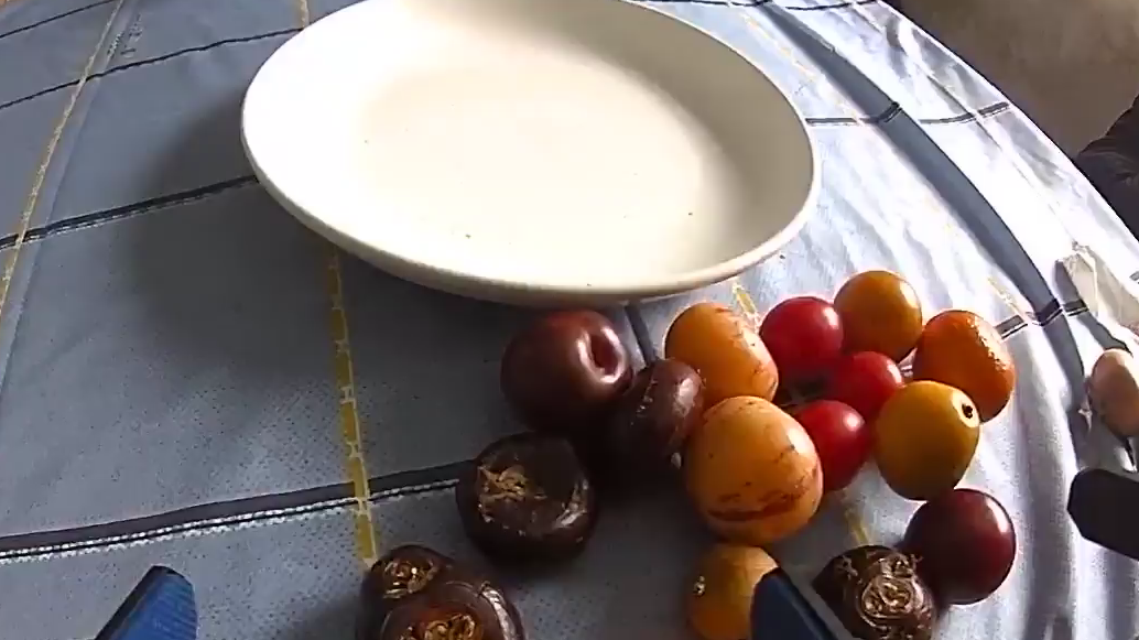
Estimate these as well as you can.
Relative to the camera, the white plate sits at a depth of 29.7 cm.
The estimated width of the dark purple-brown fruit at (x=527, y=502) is 3.9 cm.
